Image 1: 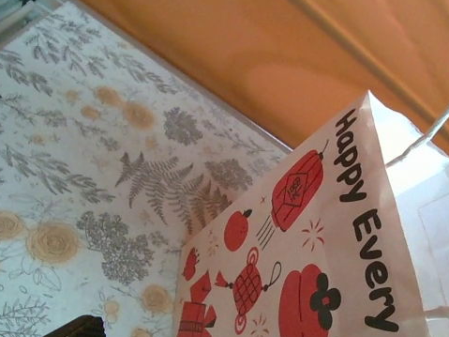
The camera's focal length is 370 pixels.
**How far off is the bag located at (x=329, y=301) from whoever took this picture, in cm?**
20.1 centimeters.

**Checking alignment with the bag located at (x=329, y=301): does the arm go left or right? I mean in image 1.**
Right.

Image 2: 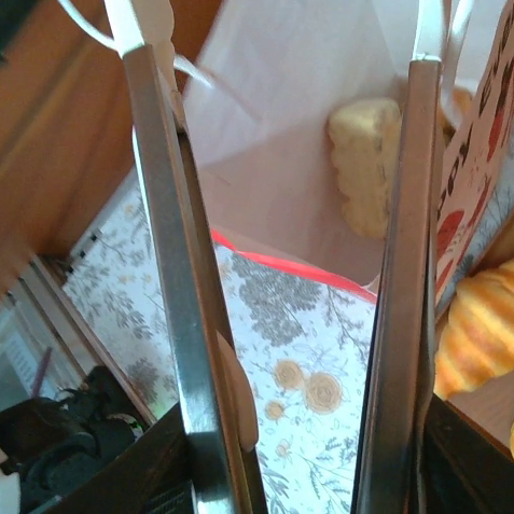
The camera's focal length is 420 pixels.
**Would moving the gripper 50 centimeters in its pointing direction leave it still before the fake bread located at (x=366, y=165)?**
No.

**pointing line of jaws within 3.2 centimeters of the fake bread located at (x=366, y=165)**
No.

